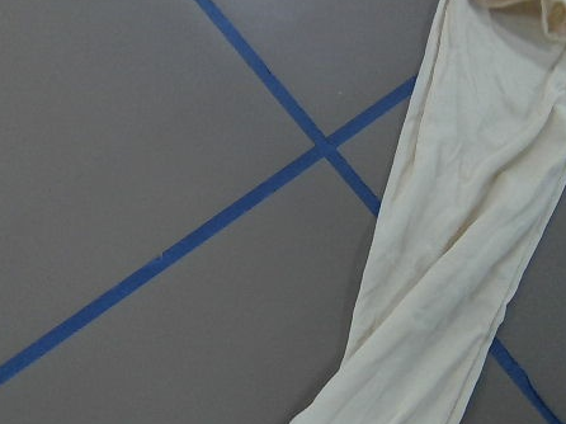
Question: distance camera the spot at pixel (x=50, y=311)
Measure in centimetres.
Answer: ~35.7 cm

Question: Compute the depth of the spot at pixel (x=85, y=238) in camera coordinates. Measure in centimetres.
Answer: ~37.3 cm

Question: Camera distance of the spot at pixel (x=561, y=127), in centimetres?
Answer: ~41.8 cm

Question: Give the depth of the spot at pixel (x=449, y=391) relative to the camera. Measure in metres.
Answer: ~0.355 m

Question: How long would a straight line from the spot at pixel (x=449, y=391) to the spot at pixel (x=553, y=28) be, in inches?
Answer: ~11.0 in

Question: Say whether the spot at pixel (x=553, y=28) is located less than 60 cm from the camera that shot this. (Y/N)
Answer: Y

